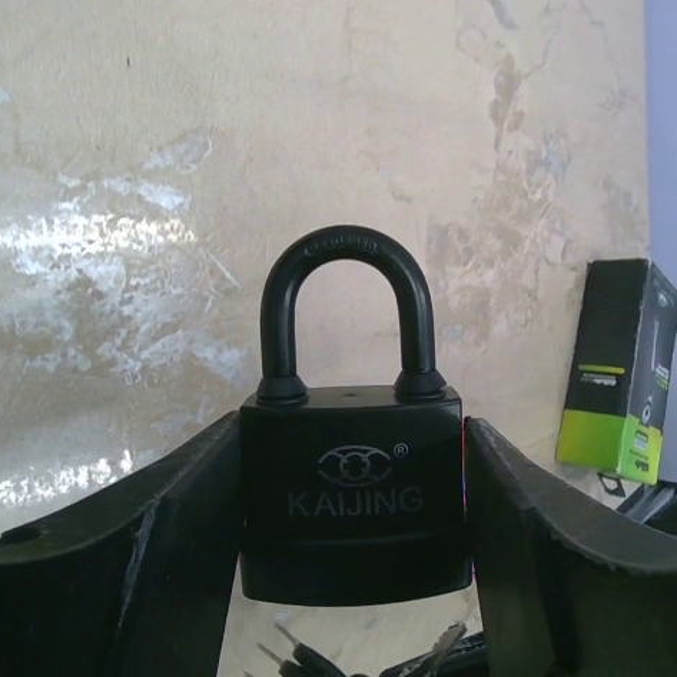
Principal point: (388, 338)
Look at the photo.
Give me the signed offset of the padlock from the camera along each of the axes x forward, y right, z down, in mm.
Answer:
(125, -8, 29)
